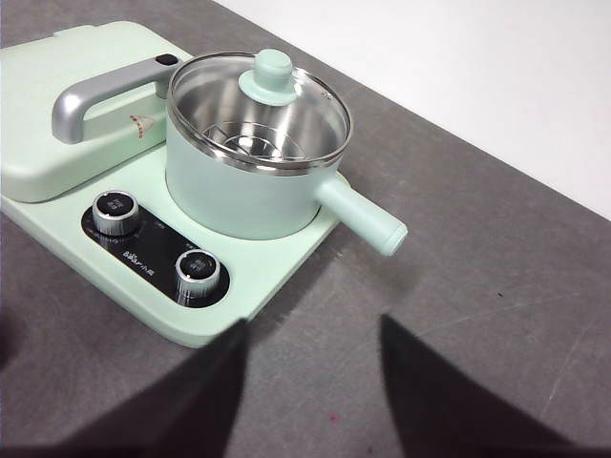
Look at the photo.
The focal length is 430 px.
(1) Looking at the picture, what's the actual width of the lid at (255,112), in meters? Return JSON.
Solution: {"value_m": 0.10}
